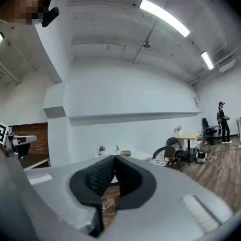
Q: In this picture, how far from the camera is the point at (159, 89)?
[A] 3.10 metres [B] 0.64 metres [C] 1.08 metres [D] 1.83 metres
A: D
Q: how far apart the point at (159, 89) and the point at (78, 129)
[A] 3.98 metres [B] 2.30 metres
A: B
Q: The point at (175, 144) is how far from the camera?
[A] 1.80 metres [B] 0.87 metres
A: A
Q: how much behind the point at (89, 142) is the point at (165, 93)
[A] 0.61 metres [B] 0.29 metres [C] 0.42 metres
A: A
